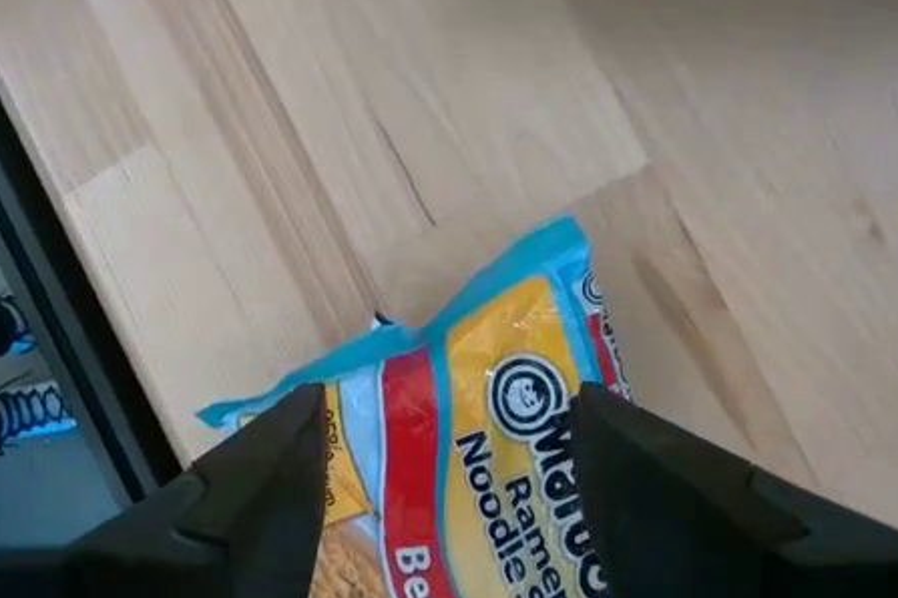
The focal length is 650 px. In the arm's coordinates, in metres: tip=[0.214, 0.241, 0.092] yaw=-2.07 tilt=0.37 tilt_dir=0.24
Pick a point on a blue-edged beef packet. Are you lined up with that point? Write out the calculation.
Blue-edged beef packet: pixel (465, 474)
Going straight down, the gripper lands at: (506, 349)
Gap right in the picture ≈ -0.009 m
Gap up in the picture ≈ -0.032 m
Picture right, in the arm's axes = (cos(yaw), sin(yaw)) = (cos(-2.07), sin(-2.07)) = (-0.479, -0.878)
Picture up, in the arm's axes = (-sin(yaw), cos(yaw)) = (0.878, -0.479)
Move = gap right × picture right + gap up × picture up = -0.009 × (-0.479, -0.878) + (-0.032) × (0.878, -0.479) = (-0.024, 0.023) m
New position = tip + move = (0.214, 0.241) + (-0.024, 0.023) = (0.190, 0.264) m
Distance to move = √((-0.024)² + 0.023²) = 0.033 m
Lined up (within 0.02 m)? 0.033 ≥ 0.02, so no
